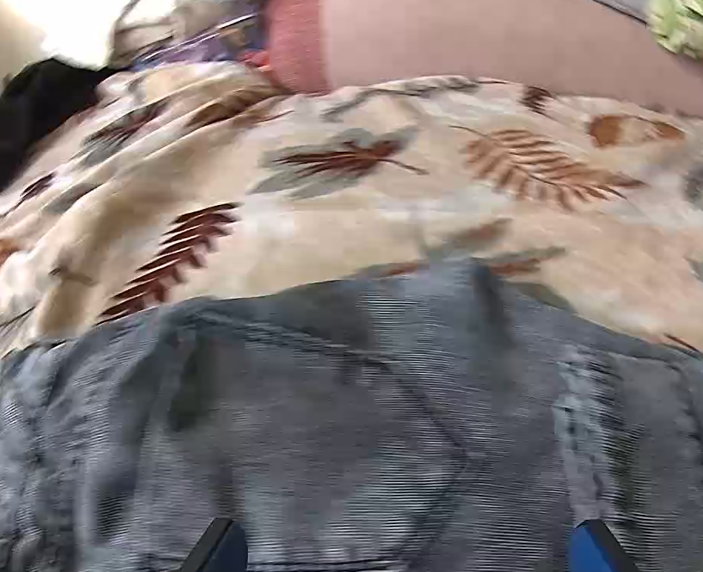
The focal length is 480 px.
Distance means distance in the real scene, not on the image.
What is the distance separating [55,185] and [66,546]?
19.51 inches

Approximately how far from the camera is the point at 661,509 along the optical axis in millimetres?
152

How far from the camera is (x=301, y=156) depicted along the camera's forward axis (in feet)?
1.457

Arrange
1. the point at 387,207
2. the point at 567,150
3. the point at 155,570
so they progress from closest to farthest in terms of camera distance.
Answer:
the point at 155,570 < the point at 387,207 < the point at 567,150

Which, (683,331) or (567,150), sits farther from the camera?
(567,150)

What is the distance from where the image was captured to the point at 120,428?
16.8 cm

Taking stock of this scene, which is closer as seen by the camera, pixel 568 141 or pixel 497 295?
pixel 497 295

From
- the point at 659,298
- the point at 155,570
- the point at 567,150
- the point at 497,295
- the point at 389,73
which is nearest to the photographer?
the point at 155,570

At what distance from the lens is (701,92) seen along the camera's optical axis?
1.669 feet

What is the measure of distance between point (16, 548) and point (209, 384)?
0.388 feet

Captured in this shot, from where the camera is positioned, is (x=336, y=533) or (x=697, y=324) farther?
(x=697, y=324)

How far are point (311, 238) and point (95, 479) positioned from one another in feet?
0.730

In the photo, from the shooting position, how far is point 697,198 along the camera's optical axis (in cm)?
35.6

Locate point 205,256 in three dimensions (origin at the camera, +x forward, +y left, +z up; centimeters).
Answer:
(34.0, 10.7, 2.5)

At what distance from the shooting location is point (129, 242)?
1.175 ft

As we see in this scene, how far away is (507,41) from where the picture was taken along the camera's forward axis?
0.553 m

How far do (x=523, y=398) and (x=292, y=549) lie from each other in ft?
0.397

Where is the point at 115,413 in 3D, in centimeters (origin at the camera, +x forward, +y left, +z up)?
(17.3, 9.8, -4.7)

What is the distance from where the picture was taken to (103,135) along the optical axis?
571mm

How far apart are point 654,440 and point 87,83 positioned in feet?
2.800

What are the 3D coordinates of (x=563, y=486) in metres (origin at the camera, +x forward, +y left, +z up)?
(0.165, -0.086, -0.079)

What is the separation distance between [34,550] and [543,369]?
25.0cm

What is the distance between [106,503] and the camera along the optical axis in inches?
6.05
